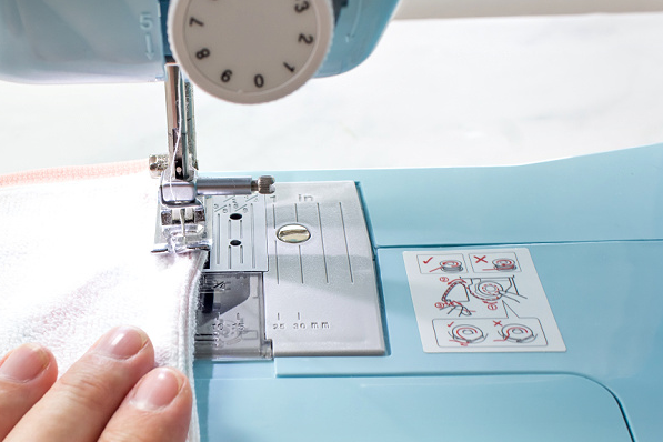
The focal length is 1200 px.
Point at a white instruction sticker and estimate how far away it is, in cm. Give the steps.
Pixel: (480, 301)
Endpoints: (407, 279), (558, 327)
Apparent size = √((558 - 407)² + (327 - 279)²) = 158 px
Physical size ≈ 4.8 cm
Depth = focal length × physical size / apparent size = 1200 × 4.8 / 158 = 36.5 cm
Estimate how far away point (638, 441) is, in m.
0.325
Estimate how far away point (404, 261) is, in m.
0.382
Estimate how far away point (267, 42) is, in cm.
31.2
